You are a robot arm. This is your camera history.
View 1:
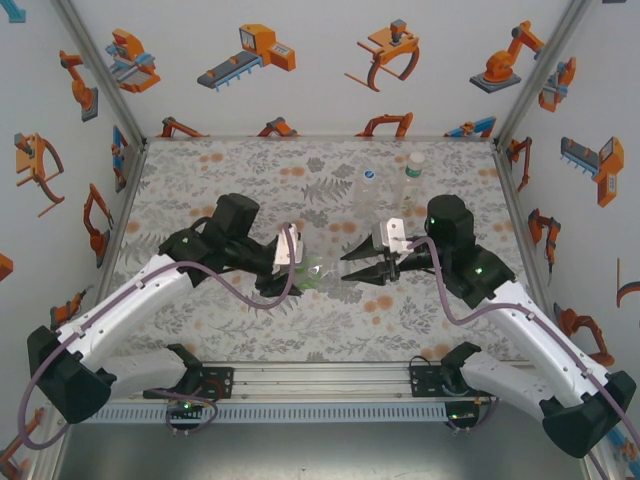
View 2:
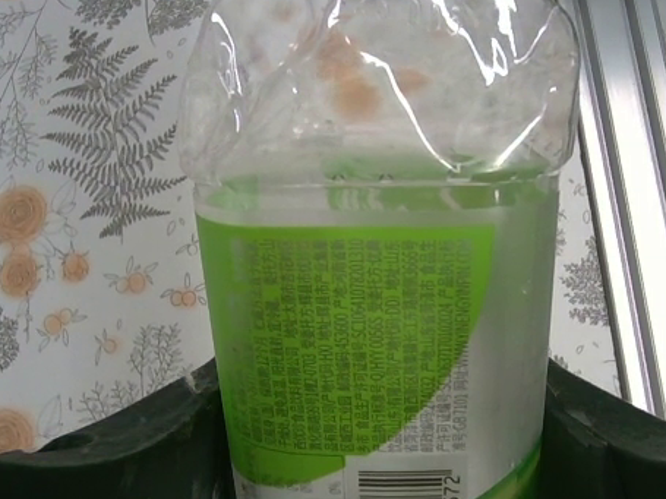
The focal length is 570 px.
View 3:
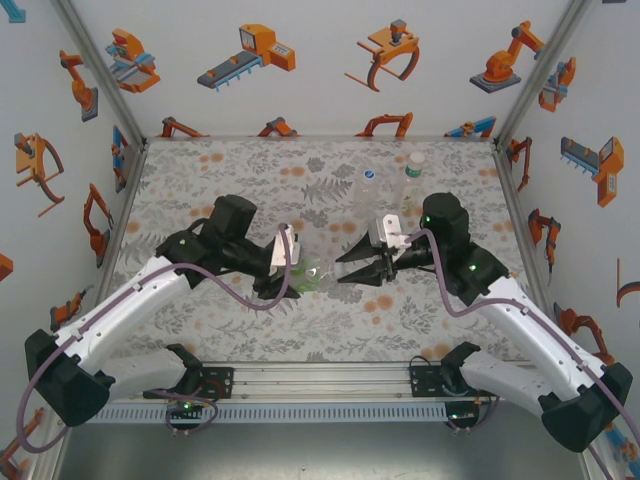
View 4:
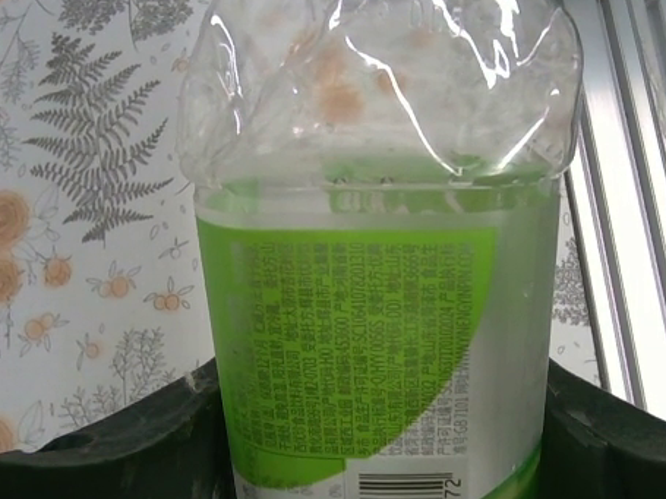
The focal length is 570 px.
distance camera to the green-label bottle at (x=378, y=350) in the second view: 7.1 centimetres
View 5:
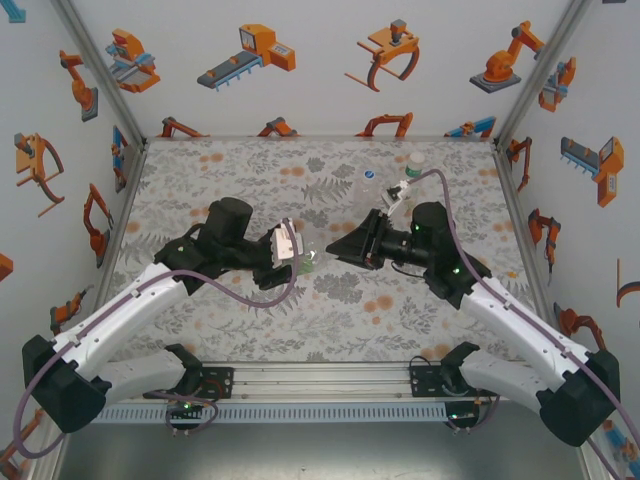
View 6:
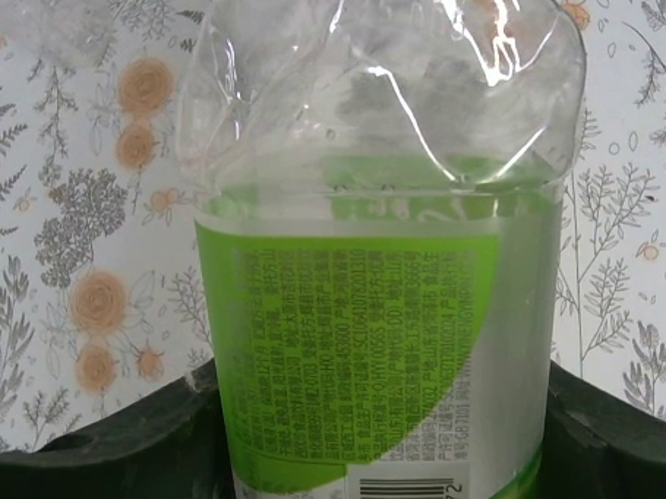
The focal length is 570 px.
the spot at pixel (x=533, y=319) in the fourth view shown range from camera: 7.4 centimetres
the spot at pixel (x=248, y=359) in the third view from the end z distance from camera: 7.7 centimetres
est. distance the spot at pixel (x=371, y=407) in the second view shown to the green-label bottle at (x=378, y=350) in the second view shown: 0.8 centimetres
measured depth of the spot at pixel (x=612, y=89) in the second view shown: 35.2 centimetres
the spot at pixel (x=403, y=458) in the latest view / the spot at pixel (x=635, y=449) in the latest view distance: 2.9 centimetres
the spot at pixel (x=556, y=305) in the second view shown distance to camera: 33.2 centimetres
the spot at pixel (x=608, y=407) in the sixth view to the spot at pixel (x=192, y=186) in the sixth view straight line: 33.1 centimetres
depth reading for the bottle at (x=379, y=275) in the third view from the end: 6.8 centimetres
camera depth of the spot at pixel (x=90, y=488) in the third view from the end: 5.8 centimetres
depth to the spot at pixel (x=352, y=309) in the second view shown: 7.0 centimetres
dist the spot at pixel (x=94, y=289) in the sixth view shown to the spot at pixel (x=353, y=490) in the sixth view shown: 35.0 centimetres
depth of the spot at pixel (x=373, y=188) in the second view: 6.6 centimetres
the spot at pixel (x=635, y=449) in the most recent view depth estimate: 6.6 centimetres
